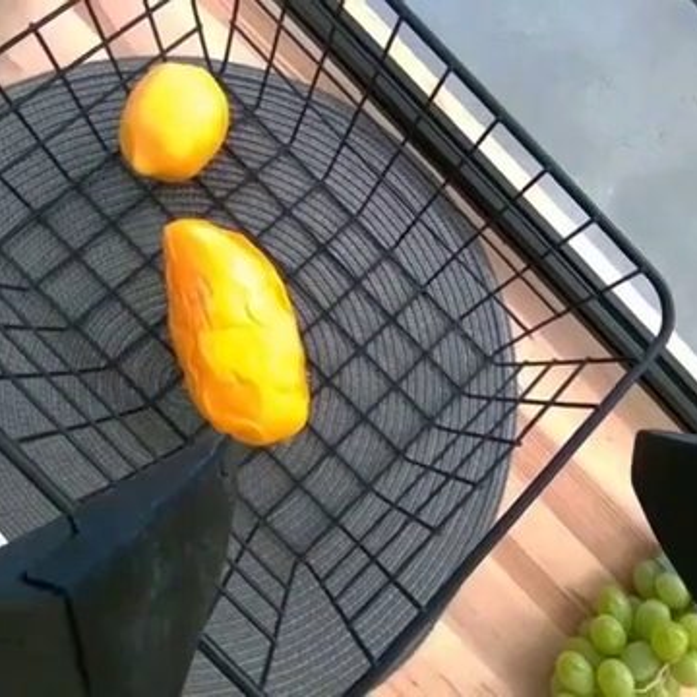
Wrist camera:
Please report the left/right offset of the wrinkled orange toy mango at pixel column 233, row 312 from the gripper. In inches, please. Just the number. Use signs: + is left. +3.1
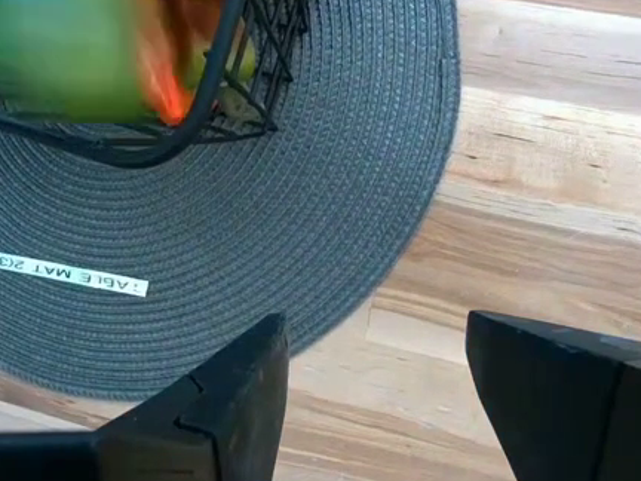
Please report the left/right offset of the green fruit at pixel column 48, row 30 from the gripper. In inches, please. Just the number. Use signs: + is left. +5.5
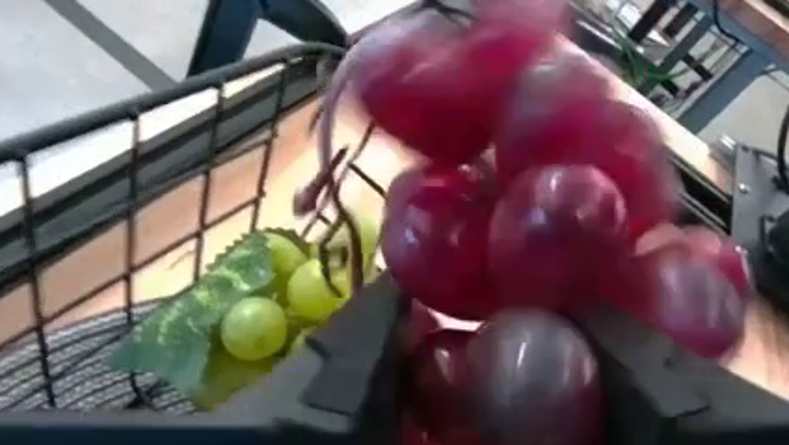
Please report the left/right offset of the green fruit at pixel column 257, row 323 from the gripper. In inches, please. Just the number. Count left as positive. +2.1
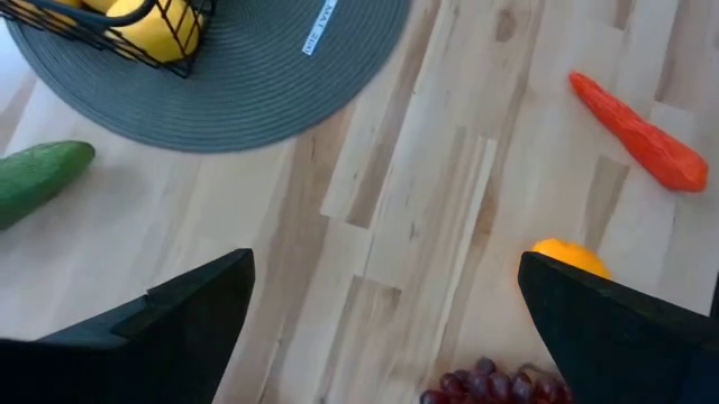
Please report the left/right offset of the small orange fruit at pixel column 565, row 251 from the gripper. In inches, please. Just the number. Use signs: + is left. -5.7
